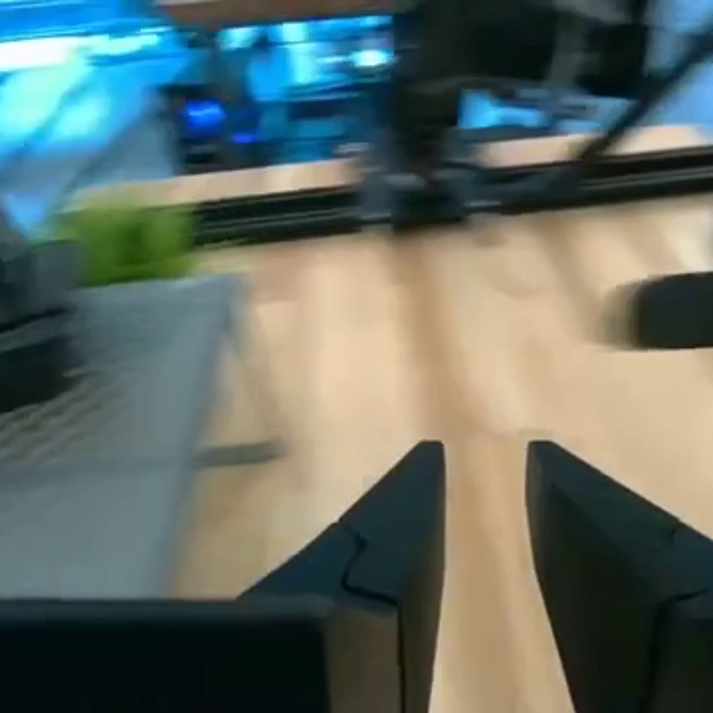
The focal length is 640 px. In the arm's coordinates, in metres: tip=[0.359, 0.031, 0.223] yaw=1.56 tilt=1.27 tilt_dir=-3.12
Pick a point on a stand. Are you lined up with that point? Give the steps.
Stand: at (6, 357)
Going straight down, the gripper lands: below the image
Offset right in the image ≈ -0.184 m
Offset up in the image ≈ 0.126 m
Image right, in the arm's axes = (cos(yaw), sin(yaw)) = (cos(1.56), sin(1.56)) = (0.011, 1.000)
Image up, in the arm's axes = (-sin(yaw), cos(yaw)) = (-1.000, 0.011)
Move = offset right × image right + offset up × image up = -0.184 × (0.011, 1.000) + 0.126 × (-1.000, 0.011) = (-0.128, -0.183) m
Goal = tip + move = (0.359, 0.031) + (-0.128, -0.183) = (0.231, -0.152) m
Length of the move = √((-0.128)² + (-0.183)²) = 0.223 m
Lined up (within 0.02 m)? 0.223 ≥ 0.02, so no
